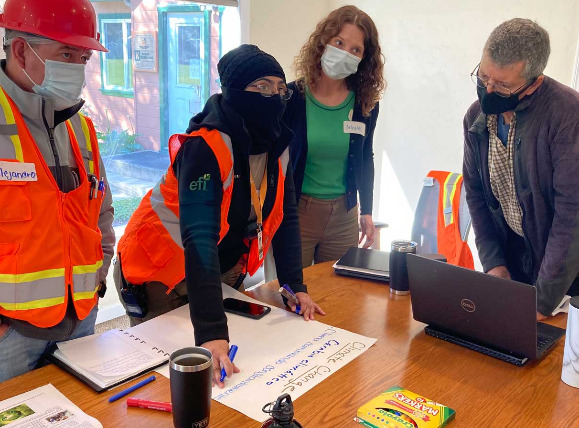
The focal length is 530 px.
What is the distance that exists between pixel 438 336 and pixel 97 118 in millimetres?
2676

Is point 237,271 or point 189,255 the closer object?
point 189,255

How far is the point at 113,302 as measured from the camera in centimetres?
327

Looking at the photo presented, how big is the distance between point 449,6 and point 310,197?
6.35 feet

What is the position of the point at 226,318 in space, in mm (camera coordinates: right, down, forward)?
(-159, 264, 1349)

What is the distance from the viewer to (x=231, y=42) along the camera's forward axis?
3580mm

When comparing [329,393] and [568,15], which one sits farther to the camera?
[568,15]

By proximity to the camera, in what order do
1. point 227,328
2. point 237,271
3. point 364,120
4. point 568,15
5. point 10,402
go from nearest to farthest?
point 10,402, point 227,328, point 237,271, point 364,120, point 568,15

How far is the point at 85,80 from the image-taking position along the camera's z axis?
151 centimetres

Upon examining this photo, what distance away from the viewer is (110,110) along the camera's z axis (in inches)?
134

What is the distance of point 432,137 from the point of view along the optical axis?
3678 mm

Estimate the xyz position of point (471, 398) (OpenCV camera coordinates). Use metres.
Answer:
(0.39, 0.39, 1.13)

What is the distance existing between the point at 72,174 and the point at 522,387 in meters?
1.25

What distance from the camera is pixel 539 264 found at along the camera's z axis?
1.66 meters

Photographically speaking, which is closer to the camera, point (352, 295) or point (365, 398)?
point (365, 398)

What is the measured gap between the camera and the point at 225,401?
42.8 inches

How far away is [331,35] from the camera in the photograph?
89.4 inches

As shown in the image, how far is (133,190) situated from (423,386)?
2851 millimetres

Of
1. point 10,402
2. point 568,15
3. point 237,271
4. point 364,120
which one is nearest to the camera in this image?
point 10,402

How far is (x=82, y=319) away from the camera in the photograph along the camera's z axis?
1455mm

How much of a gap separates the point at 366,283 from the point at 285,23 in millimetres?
2464

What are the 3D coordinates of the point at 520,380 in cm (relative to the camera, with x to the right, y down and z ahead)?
(53, 38, 121)

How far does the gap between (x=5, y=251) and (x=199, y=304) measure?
1.59 feet
